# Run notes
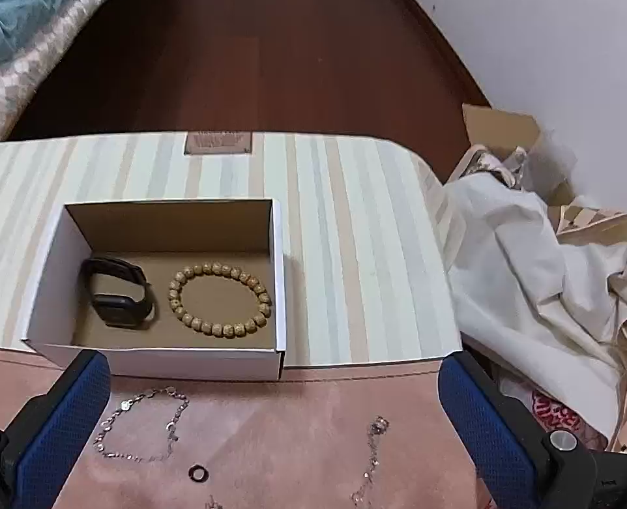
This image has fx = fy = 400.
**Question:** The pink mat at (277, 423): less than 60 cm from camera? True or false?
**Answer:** True.

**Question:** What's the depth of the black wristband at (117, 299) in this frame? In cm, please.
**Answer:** 27.9 cm.

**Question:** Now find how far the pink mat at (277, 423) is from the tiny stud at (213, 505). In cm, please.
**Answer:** 8.0 cm.

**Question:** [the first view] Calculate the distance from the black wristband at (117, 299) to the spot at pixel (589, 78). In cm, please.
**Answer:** 98.7 cm.

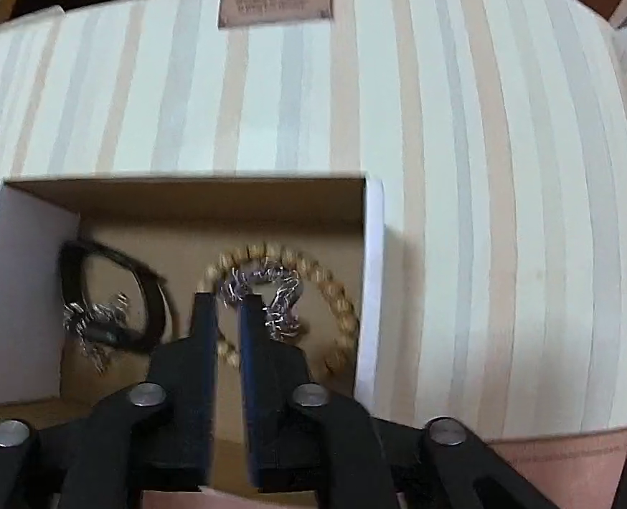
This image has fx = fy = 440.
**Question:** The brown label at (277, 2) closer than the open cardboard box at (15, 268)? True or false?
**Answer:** False.

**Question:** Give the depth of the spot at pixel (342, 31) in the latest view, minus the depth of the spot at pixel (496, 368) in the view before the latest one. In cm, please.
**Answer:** -48.3 cm.

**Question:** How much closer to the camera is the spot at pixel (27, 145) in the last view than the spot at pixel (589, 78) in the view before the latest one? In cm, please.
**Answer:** 43.1 cm.

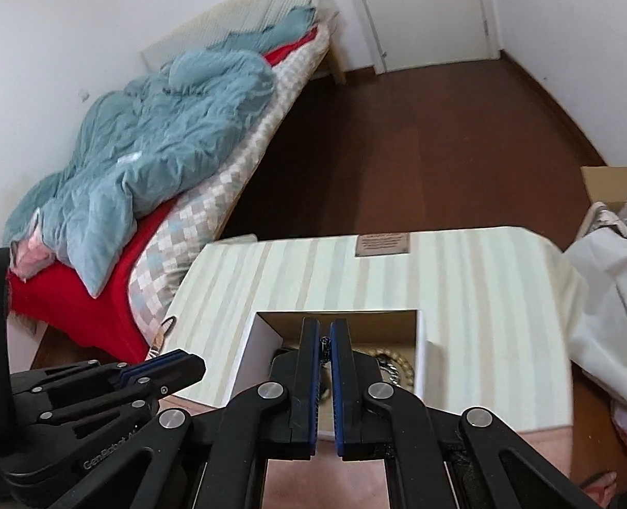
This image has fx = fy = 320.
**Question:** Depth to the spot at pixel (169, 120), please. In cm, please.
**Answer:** 106.3 cm.

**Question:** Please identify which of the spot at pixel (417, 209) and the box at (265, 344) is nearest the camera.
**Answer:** The box at (265, 344).

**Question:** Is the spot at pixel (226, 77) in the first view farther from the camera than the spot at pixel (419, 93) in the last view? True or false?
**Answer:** False.

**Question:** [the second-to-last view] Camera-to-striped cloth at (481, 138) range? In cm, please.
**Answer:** 21.8 cm.

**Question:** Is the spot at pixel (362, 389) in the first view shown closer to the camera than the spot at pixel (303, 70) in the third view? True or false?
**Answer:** True.

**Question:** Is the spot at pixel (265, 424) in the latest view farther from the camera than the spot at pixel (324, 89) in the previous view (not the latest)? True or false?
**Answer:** False.

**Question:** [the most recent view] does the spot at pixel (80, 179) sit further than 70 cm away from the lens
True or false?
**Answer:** True.

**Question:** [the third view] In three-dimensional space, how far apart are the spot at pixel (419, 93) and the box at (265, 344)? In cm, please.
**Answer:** 179.4 cm.

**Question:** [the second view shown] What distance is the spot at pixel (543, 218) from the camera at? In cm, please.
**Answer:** 20.7 cm.

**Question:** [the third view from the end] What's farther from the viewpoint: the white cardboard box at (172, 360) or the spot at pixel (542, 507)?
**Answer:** The white cardboard box at (172, 360).

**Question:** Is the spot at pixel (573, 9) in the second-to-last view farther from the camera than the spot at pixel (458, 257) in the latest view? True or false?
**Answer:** False.

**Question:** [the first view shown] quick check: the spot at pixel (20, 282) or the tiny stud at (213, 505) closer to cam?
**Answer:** The tiny stud at (213, 505).

